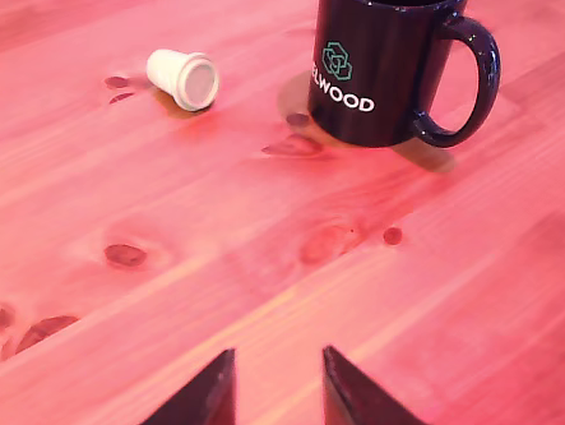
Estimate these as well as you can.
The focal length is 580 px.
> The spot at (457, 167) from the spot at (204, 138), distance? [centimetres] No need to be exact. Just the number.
16
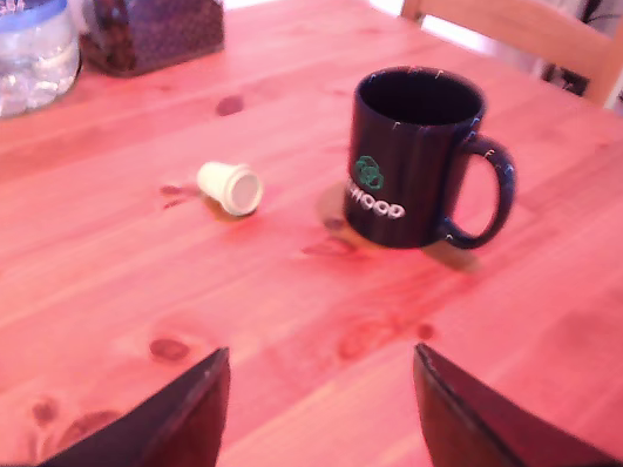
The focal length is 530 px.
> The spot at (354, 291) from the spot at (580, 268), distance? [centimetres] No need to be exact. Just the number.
16
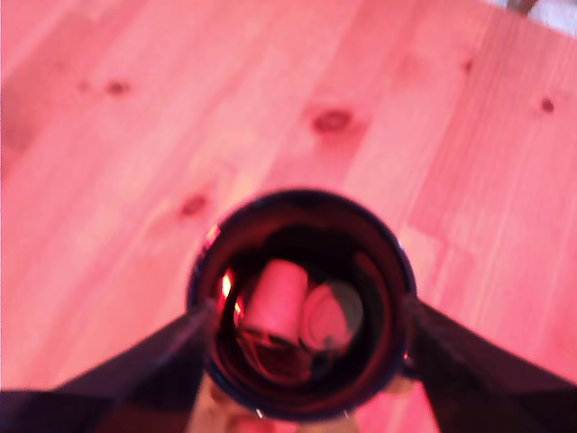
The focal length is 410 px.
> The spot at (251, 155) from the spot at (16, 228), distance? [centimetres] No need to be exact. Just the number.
15
